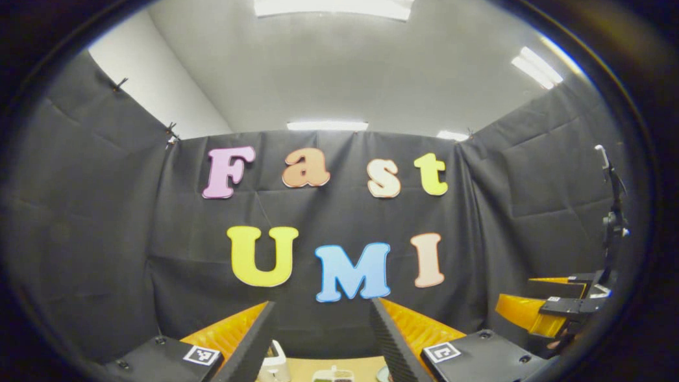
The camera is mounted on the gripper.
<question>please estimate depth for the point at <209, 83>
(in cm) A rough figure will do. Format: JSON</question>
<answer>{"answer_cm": 201}</answer>
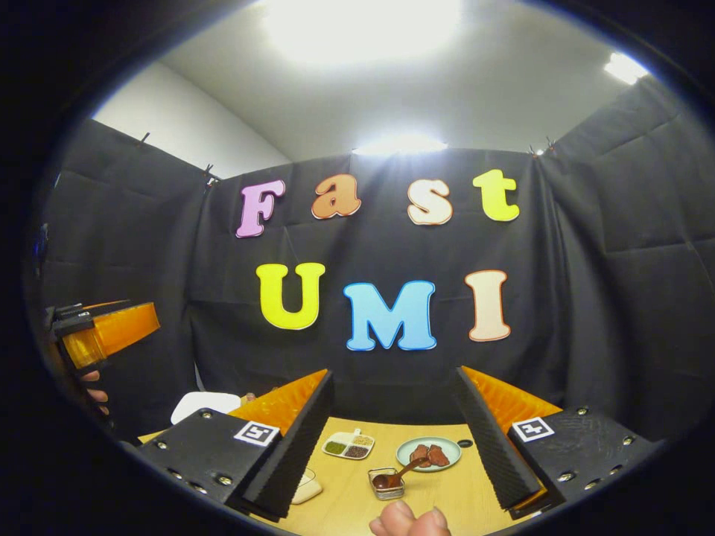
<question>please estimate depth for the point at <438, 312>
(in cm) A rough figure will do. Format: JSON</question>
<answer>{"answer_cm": 83}</answer>
